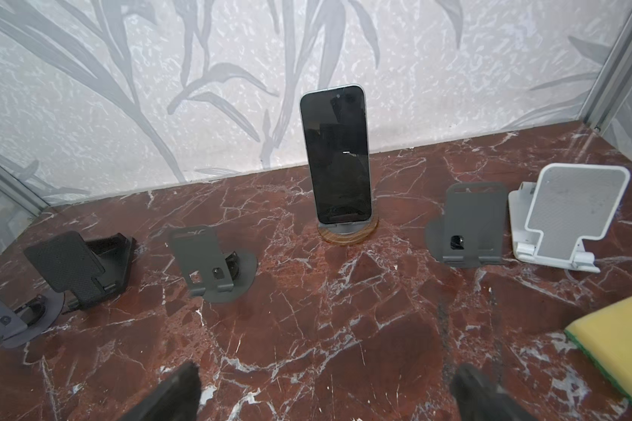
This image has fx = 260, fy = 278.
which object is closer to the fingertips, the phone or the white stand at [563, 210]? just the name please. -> phone
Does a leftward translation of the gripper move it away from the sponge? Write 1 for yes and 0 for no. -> 1
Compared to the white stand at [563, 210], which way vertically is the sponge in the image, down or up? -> down
